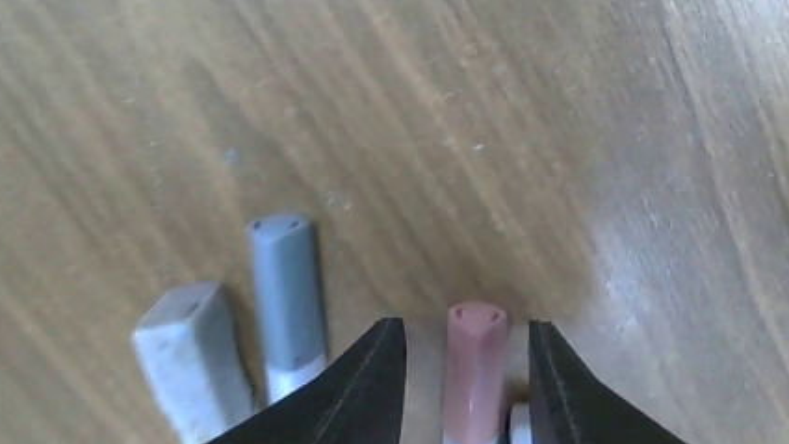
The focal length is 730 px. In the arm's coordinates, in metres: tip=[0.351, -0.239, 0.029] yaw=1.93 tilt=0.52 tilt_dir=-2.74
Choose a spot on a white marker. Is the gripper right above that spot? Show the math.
White marker: pixel (478, 327)
Spot straight below the gripper: (465, 336)
Gap right in the image ≈ 0.003 m
Gap up in the image ≈ 0.002 m
Image right, in the arm's axes = (cos(yaw), sin(yaw)) = (cos(1.93), sin(1.93)) = (-0.352, 0.936)
Image up, in the arm's axes = (-sin(yaw), cos(yaw)) = (-0.936, -0.352)
Move = gap right · image right + gap up · image up = 0.003 · (-0.352, 0.936) + 0.002 · (-0.936, -0.352) = (-0.003, 0.002) m
New position = tip + move = (0.351, -0.239) + (-0.003, 0.002) = (0.348, -0.237) m
Length of the move = √((-0.003)² + 0.002²) = 0.004 m
Lined up (within 0.02 m)? 0.004 < 0.02, so yes
